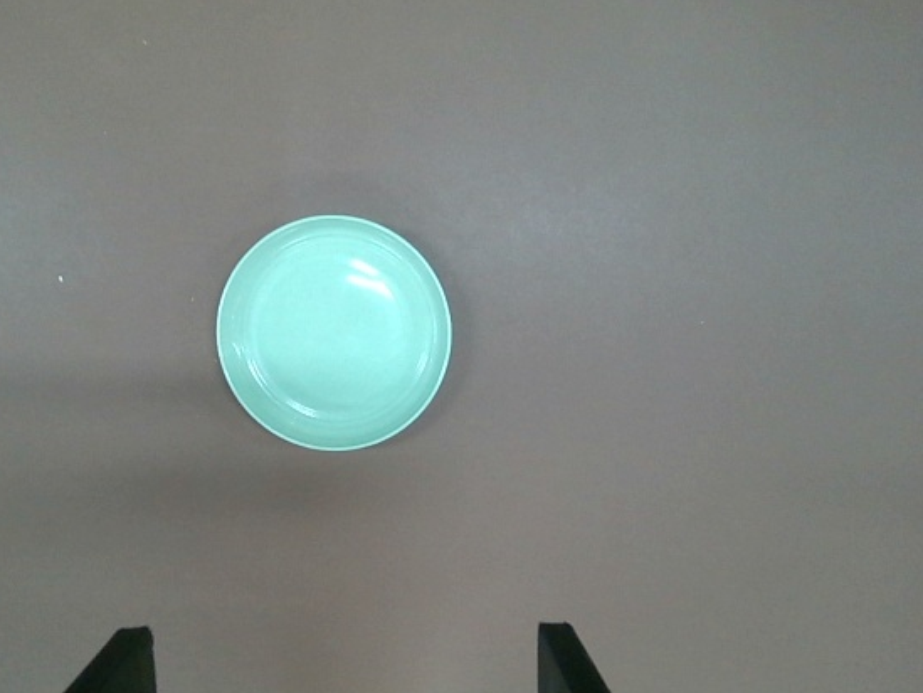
Does the extended centerline of the gripper come within 5 centimeters of the mint green plate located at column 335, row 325? Return a boolean.

False

Please estimate how far the mint green plate lies ahead of the gripper tips along its pointing axis. In centimetres, please. Roughly is fine.

42

